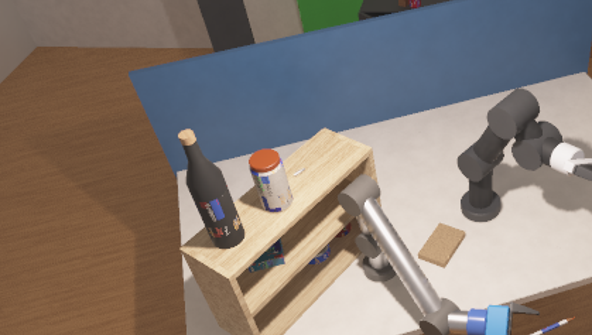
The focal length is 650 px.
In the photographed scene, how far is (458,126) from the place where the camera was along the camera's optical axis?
2.148m

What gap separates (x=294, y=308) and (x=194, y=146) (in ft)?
1.891

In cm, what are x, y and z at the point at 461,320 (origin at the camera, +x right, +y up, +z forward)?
(38.1, -35.5, 144.8)

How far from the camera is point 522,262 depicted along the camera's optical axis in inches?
65.64

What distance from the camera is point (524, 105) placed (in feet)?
4.877

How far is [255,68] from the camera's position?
80.78 inches

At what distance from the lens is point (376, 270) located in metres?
1.711

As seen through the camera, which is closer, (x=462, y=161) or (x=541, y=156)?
(x=541, y=156)

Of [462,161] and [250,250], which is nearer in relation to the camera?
[250,250]

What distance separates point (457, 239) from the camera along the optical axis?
175.0 centimetres

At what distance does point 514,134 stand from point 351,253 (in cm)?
58.0

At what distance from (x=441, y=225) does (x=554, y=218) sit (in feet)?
1.079

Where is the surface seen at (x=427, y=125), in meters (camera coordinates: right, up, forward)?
(0.448, 0.148, 2.186)

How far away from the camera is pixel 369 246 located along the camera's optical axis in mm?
1639

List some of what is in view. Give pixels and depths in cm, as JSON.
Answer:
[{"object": "bottle", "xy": [211, 195], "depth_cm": 139.7}, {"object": "jar", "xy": [270, 180], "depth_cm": 148.7}, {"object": "box", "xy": [441, 245], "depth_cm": 174.6}]

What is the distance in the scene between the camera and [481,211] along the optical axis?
1791mm

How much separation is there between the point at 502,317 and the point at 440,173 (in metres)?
0.672
